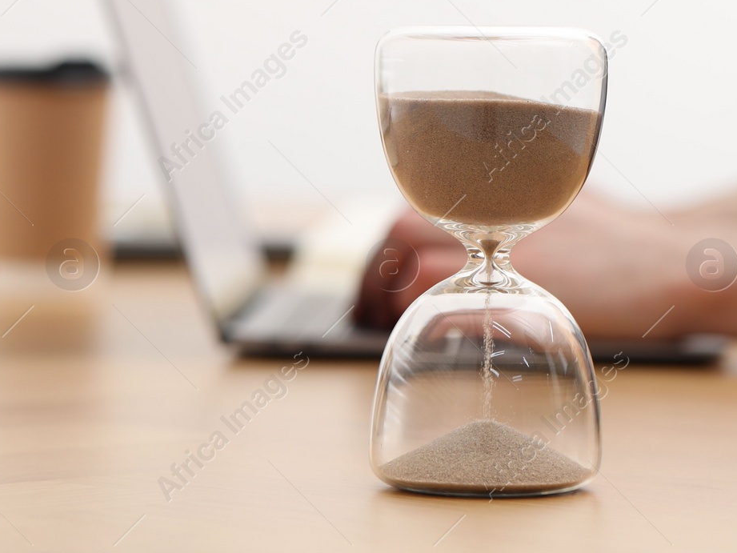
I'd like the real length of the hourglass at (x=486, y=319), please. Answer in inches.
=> In the real world, the longest dimension of the hourglass at (x=486, y=319) is about 6.1in.
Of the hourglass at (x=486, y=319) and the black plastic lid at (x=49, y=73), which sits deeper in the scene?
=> For the hourglass at (x=486, y=319) versus the black plastic lid at (x=49, y=73), the deeper object is the black plastic lid.
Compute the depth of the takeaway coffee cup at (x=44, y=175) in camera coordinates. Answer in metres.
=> The takeaway coffee cup at (x=44, y=175) has a depth from the camera of 1.143m.
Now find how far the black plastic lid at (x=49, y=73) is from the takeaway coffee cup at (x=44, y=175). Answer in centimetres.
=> The direct distance between the takeaway coffee cup at (x=44, y=175) and the black plastic lid at (x=49, y=73) works out to 6.5cm.
